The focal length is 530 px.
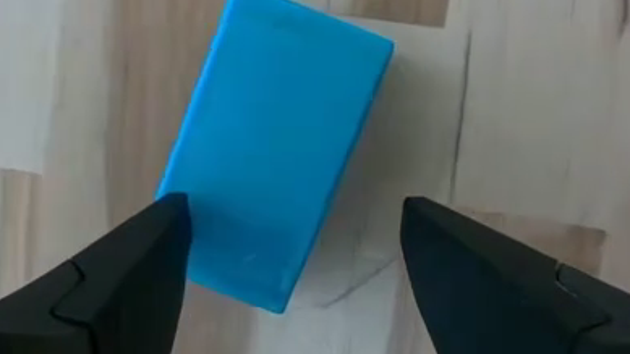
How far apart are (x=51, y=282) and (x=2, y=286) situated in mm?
69

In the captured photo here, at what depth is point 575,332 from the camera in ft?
0.212

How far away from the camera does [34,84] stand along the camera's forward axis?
4.44 inches

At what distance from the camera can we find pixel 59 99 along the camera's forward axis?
0.114 metres

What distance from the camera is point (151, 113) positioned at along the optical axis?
0.115 meters

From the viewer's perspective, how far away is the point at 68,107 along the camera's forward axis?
11.4 cm

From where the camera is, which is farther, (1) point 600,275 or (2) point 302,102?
(1) point 600,275

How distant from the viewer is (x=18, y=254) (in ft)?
0.393

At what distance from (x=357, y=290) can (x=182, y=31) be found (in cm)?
7.1

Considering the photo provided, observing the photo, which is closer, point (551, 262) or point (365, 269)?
point (551, 262)

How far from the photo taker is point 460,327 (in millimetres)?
89

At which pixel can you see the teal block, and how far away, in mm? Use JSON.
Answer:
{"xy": [276, 147], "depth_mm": 101}

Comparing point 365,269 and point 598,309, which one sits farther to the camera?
point 365,269

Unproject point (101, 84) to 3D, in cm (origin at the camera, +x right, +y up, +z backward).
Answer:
(-4.9, 2.1, -11.4)

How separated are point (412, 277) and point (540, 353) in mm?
36

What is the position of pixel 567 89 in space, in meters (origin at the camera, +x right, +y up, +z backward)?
(0.054, 0.019, -0.120)

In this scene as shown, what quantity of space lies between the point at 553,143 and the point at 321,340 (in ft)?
0.224

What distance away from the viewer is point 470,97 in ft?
0.390
